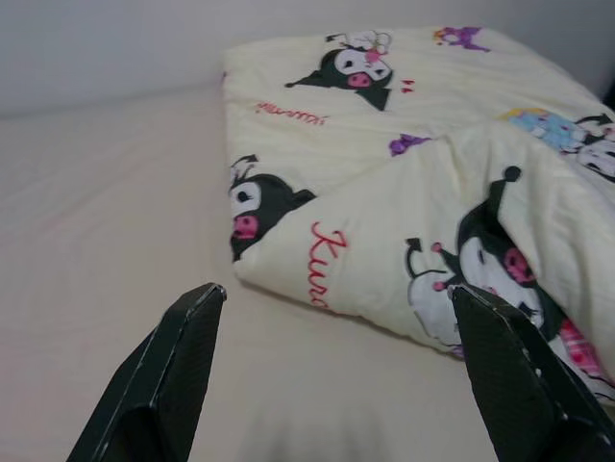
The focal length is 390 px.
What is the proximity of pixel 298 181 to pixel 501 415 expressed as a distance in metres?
0.534

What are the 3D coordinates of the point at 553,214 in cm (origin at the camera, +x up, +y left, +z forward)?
(1.8, -24.5, 39.5)

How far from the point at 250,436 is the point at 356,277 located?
201mm

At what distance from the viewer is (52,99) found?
899 millimetres

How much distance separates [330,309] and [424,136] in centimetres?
36.3

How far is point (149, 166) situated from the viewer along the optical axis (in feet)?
2.474

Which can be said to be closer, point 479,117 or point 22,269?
point 22,269

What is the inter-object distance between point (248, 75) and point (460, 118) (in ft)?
1.452

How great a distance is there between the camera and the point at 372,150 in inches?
25.75

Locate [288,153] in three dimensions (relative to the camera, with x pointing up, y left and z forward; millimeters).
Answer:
(129, 36, 651)

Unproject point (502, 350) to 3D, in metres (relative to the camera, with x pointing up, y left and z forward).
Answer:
(-0.026, -0.042, 0.086)

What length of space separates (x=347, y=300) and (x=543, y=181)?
248mm

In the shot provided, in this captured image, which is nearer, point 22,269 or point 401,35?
point 22,269

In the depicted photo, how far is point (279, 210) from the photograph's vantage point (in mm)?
561

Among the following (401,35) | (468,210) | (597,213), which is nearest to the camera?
(597,213)

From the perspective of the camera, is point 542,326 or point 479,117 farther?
point 479,117

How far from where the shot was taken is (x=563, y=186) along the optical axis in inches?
15.87

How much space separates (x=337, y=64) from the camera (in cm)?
83.3

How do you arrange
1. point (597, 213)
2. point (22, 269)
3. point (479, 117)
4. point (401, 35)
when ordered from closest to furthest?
1. point (597, 213)
2. point (22, 269)
3. point (479, 117)
4. point (401, 35)

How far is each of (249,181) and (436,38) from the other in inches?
22.40

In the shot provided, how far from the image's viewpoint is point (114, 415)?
66 mm

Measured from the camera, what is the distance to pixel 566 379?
0.072 m

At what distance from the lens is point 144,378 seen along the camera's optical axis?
0.237ft
